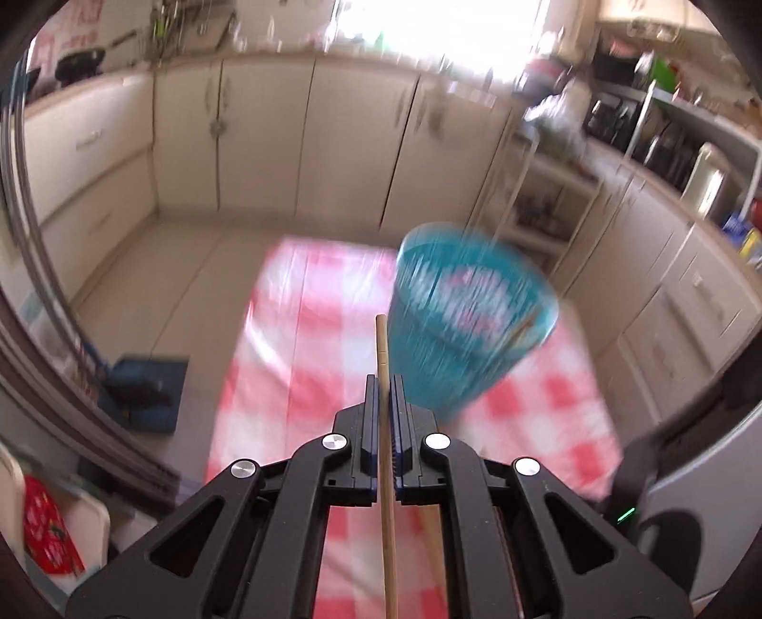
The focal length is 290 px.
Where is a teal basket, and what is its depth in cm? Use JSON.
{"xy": [472, 306], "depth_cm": 28.7}
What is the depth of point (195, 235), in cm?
109.1
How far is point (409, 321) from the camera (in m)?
0.200
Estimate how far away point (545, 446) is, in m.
0.287
